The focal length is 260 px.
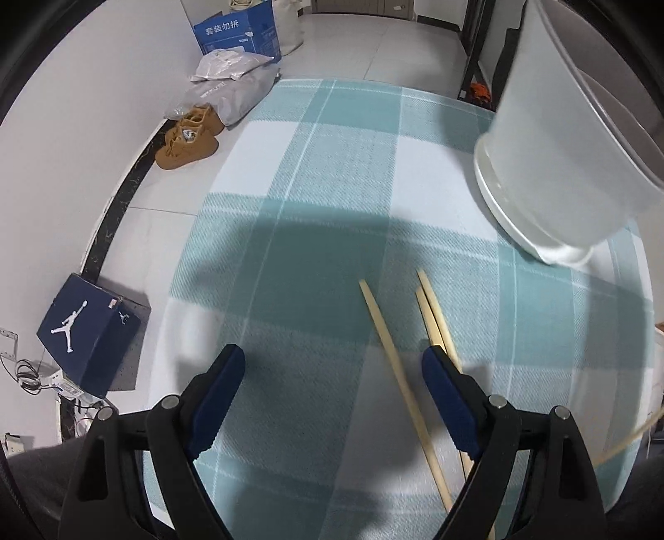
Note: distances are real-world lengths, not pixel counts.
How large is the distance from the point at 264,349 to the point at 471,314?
0.106 meters

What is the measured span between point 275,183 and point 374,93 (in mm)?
126

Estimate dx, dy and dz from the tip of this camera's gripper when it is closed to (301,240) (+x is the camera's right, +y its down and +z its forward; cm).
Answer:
(-1.5, -5.8, 0.4)

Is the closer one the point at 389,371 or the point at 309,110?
the point at 389,371

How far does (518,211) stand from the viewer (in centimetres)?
10.9

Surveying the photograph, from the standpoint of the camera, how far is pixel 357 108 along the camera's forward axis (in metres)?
0.167

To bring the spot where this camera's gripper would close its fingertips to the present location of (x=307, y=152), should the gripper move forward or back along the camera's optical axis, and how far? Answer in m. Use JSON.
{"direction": "forward", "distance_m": 0.023}

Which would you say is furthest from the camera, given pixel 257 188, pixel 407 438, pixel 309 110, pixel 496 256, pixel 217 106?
pixel 217 106

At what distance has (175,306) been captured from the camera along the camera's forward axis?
0.416ft

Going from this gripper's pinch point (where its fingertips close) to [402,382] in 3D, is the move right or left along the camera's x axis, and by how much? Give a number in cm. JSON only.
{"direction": "right", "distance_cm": 3.3}

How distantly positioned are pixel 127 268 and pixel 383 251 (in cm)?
82.3

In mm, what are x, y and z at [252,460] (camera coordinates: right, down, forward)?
(-39, 88, 101)

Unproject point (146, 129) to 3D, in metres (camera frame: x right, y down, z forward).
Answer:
(-0.696, -0.583, 0.642)

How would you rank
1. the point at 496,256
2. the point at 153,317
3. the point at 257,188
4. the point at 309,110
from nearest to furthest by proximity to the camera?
the point at 496,256 < the point at 257,188 < the point at 309,110 < the point at 153,317

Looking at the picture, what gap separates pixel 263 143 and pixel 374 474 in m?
0.213

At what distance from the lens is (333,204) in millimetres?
140

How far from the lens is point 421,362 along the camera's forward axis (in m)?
0.112

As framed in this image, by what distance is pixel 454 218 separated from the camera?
134 mm

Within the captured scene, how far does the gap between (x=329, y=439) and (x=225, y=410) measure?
51 millimetres

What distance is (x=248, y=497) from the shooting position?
0.094 meters

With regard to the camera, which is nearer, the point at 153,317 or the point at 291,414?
the point at 291,414

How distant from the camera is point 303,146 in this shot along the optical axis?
0.510 ft

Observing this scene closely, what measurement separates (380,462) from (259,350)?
81mm

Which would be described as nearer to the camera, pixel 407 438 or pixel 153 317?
pixel 407 438

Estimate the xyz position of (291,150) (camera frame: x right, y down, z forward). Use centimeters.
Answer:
(-2.7, -9.0, 15.5)

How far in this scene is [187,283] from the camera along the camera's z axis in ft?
0.428

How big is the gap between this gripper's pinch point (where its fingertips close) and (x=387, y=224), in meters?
0.074
